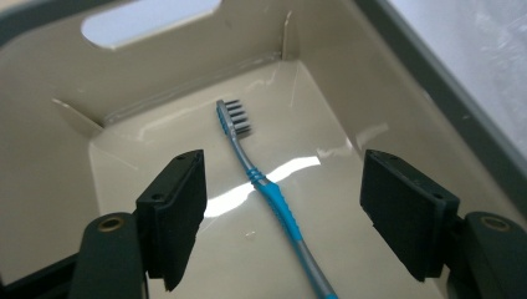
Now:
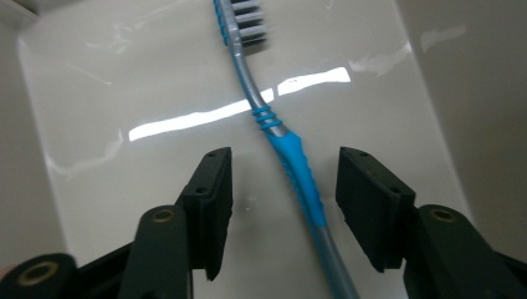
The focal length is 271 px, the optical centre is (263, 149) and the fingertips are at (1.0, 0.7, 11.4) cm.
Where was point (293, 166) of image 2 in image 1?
[275, 203]
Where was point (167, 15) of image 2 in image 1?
[185, 120]
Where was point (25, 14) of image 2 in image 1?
[97, 128]
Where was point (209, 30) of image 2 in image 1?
[214, 127]
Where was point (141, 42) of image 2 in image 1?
[166, 137]
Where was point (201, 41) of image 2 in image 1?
[209, 134]
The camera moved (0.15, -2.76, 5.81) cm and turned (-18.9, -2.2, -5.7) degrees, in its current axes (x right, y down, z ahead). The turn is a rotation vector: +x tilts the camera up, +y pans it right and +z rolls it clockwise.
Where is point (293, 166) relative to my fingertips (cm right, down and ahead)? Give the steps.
Match in image 1: (275, 203)
Lens distortion: small
Corrected for the turn = (275, 203) rotated by (18.9, 2.2, 5.7) degrees = (284, 114)
Shift in y = 114 − 166 = -52 px
Pixels from centre = 114 − 149 = -35 px
Depth = (focal length × move down − pixels from centre × move ahead) ÷ shift = (271 × (-2.76) − (-35) × 5.81) ÷ (-52) = (-747.96 − (-203.35)) ÷ (-52) = -544.61 ÷ (-52) = 10.5 cm
Right of the camera = (x − centre x) × depth ÷ focal length = (293 − 263) × 10.5 ÷ 271 = 1.2 cm
Down from the camera = (y − centre y) × depth ÷ focal length = (166 − 149) × 10.5 ÷ 271 = 0.7 cm
From the fingertips = (right, down, depth) − fingertips = (1.2, 0.7, 10.5) − (1.0, 0.7, 11.4) = (0.2, 0.0, -0.9) cm
If I closed now, would that point be between the fingertips? yes
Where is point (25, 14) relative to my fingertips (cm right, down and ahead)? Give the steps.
Match in image 1: (97, 128)
Lens distortion: small
Corrected for the turn = (97, 128) rotated by (18.9, 2.2, 5.7) degrees = (104, 16)
Shift in x = 104 − 25 = 79 px
Pixels from centre = 104 − 263 = -159 px
Depth = (focal length × move right − pixels from centre × move ahead) ÷ shift = (271 × 0.15 − (-159) × 5.81) ÷ 79 = (40.65 − (-923.79)) ÷ 79 = 964.44 ÷ 79 = 12.2 cm
Right of the camera = (x − centre x) × depth ÷ focal length = (25 − 263) × 12.2 ÷ 271 = -10.7 cm
Down from the camera = (y − centre y) × depth ÷ focal length = (14 − 149) × 12.2 ÷ 271 = -6.1 cm
From the fingertips = (right, down, depth) − fingertips = (-10.7, -6.1, 12.2) − (1.0, 0.7, 11.4) = (-11.7, -6.8, 0.8) cm
If I closed now, would that point be between the fingertips? no
